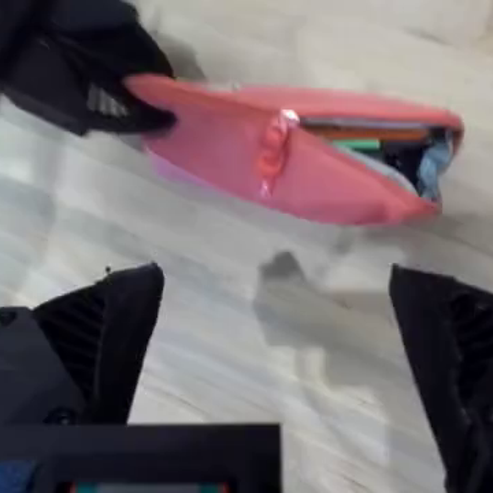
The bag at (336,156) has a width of 3.2 inches.
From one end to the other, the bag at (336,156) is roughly 8.5 inches.
